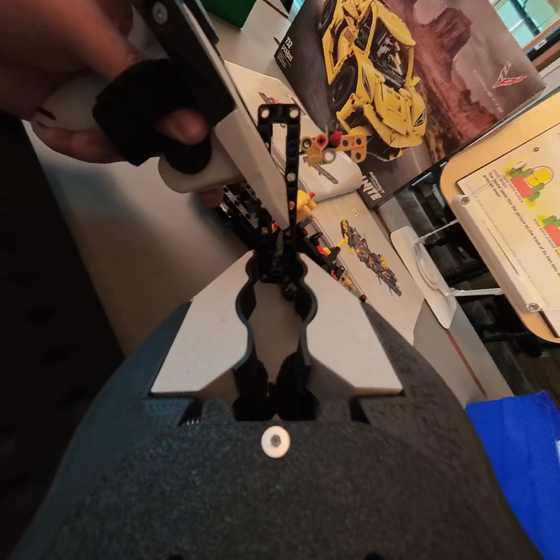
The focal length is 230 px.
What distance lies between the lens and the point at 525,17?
3.448 m

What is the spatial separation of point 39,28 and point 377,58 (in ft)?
1.566

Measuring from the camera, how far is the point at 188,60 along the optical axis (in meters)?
0.093

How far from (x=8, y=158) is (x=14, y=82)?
4.4 centimetres

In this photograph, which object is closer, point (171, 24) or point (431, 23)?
point (171, 24)

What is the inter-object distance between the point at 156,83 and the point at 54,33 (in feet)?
0.135

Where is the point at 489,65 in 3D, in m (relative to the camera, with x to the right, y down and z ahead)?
(0.288, -0.295, 0.323)

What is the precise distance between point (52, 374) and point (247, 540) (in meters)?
0.128

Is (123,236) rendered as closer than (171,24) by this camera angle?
No

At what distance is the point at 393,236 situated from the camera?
1.632 ft

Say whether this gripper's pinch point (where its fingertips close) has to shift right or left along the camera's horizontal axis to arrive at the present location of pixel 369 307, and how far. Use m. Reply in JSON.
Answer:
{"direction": "right", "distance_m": 0.036}

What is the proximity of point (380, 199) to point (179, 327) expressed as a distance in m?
0.478

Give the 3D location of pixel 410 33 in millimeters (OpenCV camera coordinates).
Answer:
(199, -376, 359)

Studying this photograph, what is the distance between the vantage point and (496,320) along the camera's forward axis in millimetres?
2108

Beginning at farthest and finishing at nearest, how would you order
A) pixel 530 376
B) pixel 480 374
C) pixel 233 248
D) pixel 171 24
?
pixel 530 376
pixel 480 374
pixel 233 248
pixel 171 24

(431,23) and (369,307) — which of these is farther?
(431,23)

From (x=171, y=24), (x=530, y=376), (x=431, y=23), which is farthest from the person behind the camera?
(x=530, y=376)

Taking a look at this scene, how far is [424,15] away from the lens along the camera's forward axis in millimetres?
344

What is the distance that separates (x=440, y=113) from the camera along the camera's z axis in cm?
36.8

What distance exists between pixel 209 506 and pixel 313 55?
0.622 m

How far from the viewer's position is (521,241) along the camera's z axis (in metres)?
0.363

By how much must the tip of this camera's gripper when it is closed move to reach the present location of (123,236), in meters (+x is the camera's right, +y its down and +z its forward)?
(-0.117, -0.017, 0.024)

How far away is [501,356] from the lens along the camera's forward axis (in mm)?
2710

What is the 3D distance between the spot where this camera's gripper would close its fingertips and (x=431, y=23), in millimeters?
462

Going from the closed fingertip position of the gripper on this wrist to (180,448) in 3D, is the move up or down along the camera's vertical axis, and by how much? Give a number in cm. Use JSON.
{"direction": "down", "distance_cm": 5.0}

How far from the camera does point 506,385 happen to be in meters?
0.558

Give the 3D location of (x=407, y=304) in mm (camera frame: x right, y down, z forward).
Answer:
(222, 43, 410)
